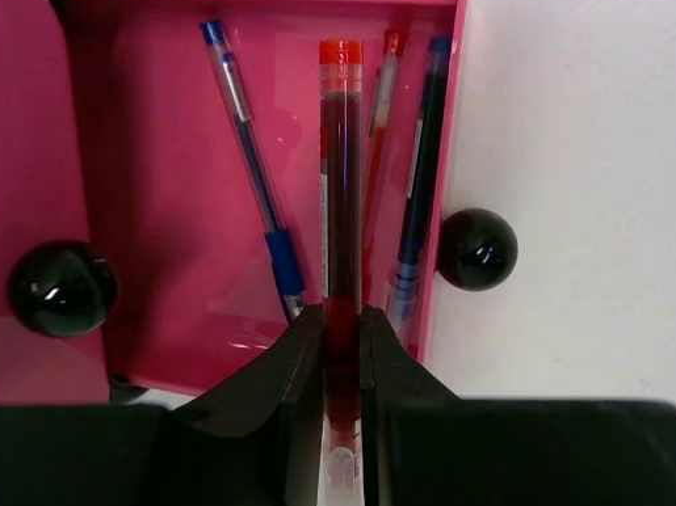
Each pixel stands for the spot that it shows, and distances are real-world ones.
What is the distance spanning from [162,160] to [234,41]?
0.06 metres

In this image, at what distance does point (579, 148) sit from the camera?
0.18 metres

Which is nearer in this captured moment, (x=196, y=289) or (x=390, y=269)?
(x=390, y=269)

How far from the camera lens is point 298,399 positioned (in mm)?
85

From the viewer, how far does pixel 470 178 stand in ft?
0.65

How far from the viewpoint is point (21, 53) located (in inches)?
5.58

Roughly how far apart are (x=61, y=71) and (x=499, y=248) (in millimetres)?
149

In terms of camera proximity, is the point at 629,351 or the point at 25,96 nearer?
the point at 25,96

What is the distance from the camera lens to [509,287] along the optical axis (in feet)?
0.70

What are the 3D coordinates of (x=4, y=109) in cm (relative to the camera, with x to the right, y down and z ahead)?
(-8.9, -3.9, 14.1)

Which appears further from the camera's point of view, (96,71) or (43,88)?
(96,71)

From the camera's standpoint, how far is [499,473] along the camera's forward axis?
0.03m

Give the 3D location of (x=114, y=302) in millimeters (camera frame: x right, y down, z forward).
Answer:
(-70, 15, 165)

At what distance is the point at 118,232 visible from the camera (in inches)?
9.50

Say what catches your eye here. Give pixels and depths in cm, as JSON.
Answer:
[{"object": "red pen", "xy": [341, 175], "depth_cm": 11.5}]

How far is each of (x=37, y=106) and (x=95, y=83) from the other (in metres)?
0.07

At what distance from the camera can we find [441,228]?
7.20 inches

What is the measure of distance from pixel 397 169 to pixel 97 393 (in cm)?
14.9
